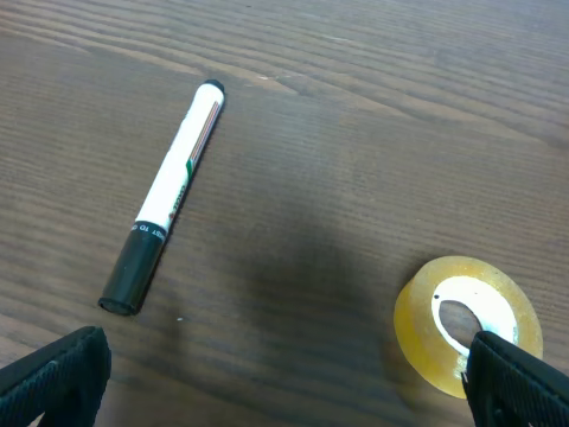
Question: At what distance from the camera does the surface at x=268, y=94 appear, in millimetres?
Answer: It's 243 millimetres away.

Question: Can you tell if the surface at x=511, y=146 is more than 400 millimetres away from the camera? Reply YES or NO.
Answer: NO.

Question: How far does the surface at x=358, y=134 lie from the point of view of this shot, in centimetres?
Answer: I'd estimate 23 centimetres.

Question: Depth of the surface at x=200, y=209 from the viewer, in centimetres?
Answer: 19 centimetres, roughly.

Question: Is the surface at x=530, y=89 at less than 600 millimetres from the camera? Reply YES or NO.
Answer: YES.

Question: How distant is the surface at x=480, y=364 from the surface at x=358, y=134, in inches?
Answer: Looks like 6 inches.

